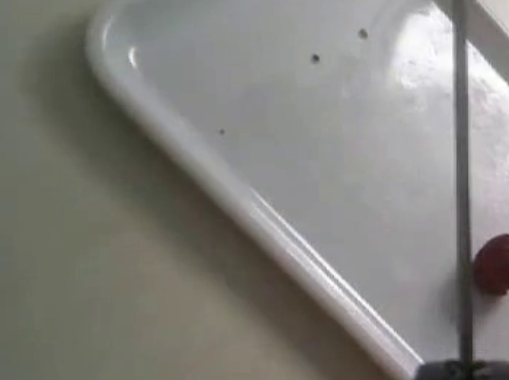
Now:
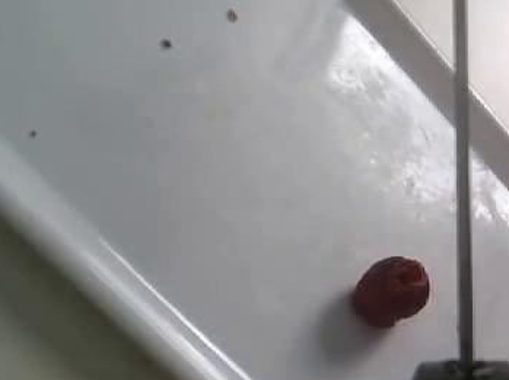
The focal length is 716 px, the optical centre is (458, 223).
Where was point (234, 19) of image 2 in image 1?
[364, 37]
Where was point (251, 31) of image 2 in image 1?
[377, 46]
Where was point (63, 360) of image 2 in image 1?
[257, 311]
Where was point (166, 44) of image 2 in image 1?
[315, 58]
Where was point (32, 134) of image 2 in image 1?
[221, 132]
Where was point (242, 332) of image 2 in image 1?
[386, 295]
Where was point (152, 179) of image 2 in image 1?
[311, 169]
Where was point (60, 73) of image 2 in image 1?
[239, 84]
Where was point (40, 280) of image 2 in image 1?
[236, 248]
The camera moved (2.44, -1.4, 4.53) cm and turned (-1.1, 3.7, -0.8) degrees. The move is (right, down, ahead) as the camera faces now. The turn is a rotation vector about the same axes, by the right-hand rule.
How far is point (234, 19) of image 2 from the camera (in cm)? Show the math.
In image 1: (364, 37)
Lens distortion: small
Without the rotation = (364, 37) rotated by (1.1, -3.7, 0.8) degrees = (319, 19)
Shift in x = 319 - 234 = 85 px
Pixels from centre = 319 - 458 = -139 px
Depth = (focal length · move right - pixels from centre · move ahead) / shift = (716 · 2.44 - (-139) · 4.53) / 85 = (1747.04 - (-629.67)) / 85 = 2376.71 / 85 = 28.0 cm
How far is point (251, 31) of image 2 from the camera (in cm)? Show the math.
In image 1: (377, 46)
Lens distortion: small
Without the rotation = (377, 46) rotated by (1.1, -3.7, 0.8) degrees = (332, 28)
Shift in x = 332 - 251 = 81 px
Pixels from centre = 332 - 458 = -126 px
Depth = (focal length · move right - pixels from centre · move ahead) / shift = (716 · 2.44 - (-126) · 4.53) / 81 = (1747.04 - (-570.78)) / 81 = 2317.82 / 81 = 28.6 cm
